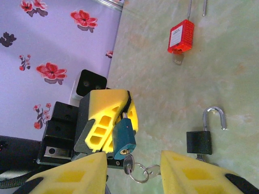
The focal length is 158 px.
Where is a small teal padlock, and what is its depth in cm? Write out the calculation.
Position in the image: (123, 139)
Edges: (122, 118), (125, 157)
Apparent span = sqrt((125 - 122)^2 + (157 - 118)^2) = 39 px
Physical span: about 3.1 cm
Distance = focal length * physical span / apparent span = 158 * 3.1 / 39 = 12.6 cm
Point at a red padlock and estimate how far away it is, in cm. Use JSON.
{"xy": [180, 36], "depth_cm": 25.4}
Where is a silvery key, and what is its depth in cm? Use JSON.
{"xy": [129, 162], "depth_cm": 11.3}
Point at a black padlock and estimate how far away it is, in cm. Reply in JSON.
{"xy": [199, 141], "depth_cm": 19.5}
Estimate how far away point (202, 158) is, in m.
0.193
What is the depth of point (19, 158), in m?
0.191
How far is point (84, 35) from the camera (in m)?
0.713
